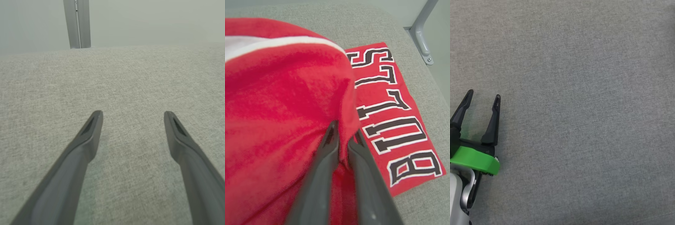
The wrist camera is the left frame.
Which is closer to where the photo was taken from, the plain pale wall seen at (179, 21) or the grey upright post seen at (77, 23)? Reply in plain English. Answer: From the camera's viewpoint, the closer of the plain pale wall seen at (179, 21) and the grey upright post seen at (77, 23) is the grey upright post.
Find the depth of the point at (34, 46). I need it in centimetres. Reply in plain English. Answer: The distance between the lens and the point at (34, 46) is 50.8 cm.
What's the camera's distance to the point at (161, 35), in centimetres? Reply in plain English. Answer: Along the camera's viewing axis, the point at (161, 35) is 60.0 cm out.
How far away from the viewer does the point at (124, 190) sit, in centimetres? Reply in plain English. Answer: The depth of the point at (124, 190) is 9.5 cm.
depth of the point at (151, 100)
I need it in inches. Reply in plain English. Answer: Looking through the camera, the point at (151, 100) is about 6.1 in away.
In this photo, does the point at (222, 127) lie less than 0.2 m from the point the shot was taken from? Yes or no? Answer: Yes.
